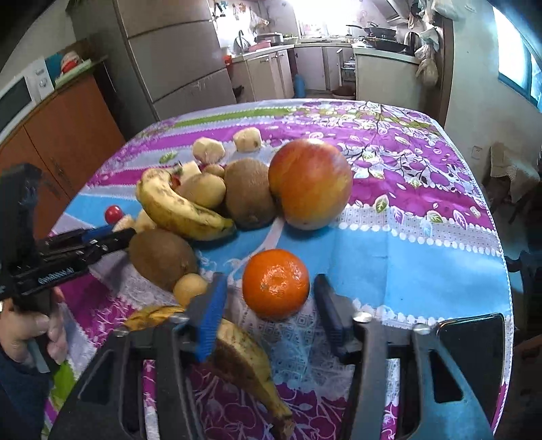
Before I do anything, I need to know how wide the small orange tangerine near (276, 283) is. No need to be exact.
0.04 m
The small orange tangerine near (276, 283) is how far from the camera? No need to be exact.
0.11 m
